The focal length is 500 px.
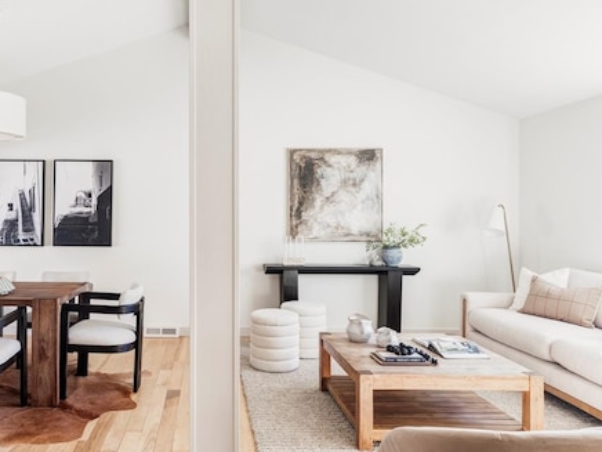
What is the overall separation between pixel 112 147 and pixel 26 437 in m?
3.20

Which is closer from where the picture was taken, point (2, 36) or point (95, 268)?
point (2, 36)

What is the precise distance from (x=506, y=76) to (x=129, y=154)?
3724mm

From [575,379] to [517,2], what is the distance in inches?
97.8

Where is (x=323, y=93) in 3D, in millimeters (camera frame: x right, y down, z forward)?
(235, -1418, 5404)

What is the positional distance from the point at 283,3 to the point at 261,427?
11.7ft

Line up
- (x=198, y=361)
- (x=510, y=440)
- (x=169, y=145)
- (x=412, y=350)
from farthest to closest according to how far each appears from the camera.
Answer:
1. (x=169, y=145)
2. (x=412, y=350)
3. (x=198, y=361)
4. (x=510, y=440)

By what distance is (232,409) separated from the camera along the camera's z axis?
6.56ft

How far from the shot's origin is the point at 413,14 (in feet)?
13.4

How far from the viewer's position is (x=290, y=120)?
211 inches

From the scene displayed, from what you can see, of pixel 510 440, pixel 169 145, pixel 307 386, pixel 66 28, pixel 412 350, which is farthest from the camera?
pixel 169 145

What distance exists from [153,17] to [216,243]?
3661mm

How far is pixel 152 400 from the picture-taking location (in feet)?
10.9

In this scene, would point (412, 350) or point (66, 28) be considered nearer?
point (412, 350)

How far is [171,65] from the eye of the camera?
5.24 m

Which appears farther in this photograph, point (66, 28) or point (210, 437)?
point (66, 28)

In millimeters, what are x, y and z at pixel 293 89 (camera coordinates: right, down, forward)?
(-89, -1462, 5373)

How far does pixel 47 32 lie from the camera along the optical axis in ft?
14.1

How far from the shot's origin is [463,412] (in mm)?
2993

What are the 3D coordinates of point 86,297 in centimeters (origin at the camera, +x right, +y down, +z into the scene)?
(-169, 56, 380)

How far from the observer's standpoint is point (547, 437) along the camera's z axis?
1.11 meters

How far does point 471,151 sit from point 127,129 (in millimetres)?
3687

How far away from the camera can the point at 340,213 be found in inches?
213
